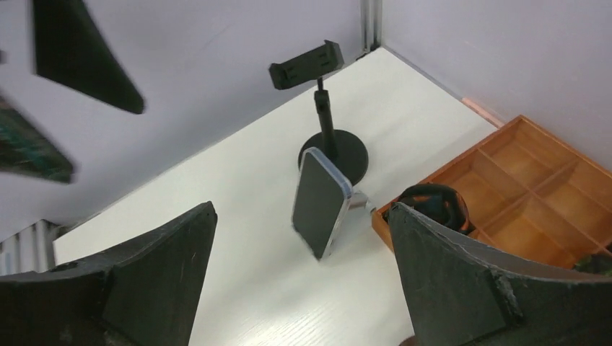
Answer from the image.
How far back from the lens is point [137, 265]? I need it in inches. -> 3.2in
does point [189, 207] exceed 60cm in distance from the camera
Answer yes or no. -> no
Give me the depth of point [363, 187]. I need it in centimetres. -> 47.3cm
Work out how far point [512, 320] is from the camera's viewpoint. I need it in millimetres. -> 62mm
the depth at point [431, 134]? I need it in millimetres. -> 503mm
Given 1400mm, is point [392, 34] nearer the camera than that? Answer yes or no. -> yes
